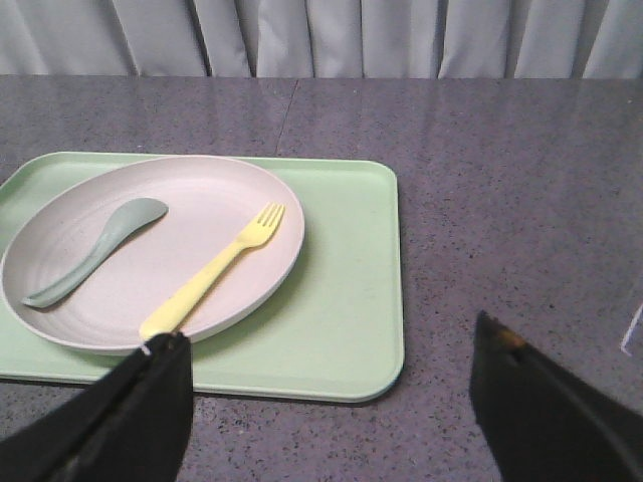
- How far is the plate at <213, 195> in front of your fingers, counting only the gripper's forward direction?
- around 0.353 m
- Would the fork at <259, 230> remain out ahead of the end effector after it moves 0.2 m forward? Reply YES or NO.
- YES
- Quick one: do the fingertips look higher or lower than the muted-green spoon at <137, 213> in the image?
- lower
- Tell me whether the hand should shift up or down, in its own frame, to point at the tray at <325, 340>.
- down
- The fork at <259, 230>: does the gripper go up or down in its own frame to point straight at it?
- down
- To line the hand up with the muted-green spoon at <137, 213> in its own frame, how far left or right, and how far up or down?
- 0.161 m left; 0.066 m down
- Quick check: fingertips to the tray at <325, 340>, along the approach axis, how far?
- around 0.192 m
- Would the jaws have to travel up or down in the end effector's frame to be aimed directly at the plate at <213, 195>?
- down
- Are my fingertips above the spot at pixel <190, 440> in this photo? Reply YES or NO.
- YES
